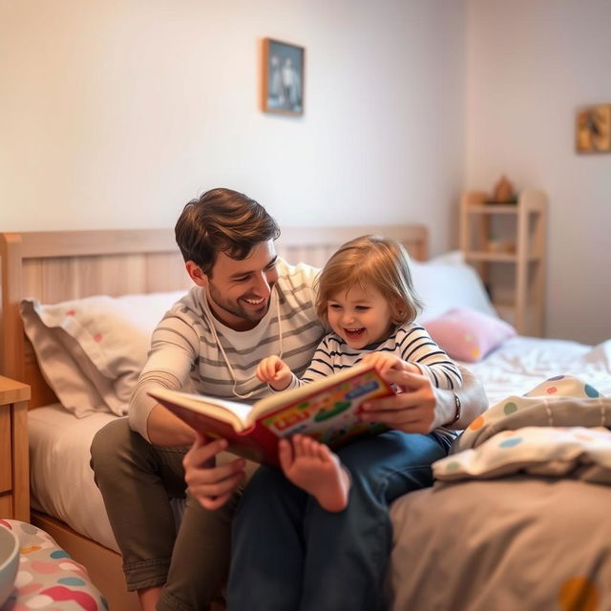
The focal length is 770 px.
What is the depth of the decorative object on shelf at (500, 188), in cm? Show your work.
Edge pixels: (487, 198), (517, 198)
True size ~ 13.2 cm
Size in the image = 517 - 487 = 30 px
Distance from the camera = focal length * true size / size in the image = 770 * 13.2 / 30 = 338.8 cm
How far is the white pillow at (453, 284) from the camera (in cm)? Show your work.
Edge pixels: (418, 320), (494, 310)
True size ~ 29.4 cm
Size in the image = sqrt((494 - 418)**2 + (320 - 310)**2) = 77 px
Distance from the camera = focal length * true size / size in the image = 770 * 29.4 / 77 = 294.0 cm
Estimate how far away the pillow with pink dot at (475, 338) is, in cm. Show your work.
Edge pixels: (448, 355), (500, 318)
True size ~ 20.7 cm
Size in the image = sqrt((500 - 448)**2 + (355 - 318)**2) = 64 px
Distance from the camera = focal length * true size / size in the image = 770 * 20.7 / 64 = 249.0 cm
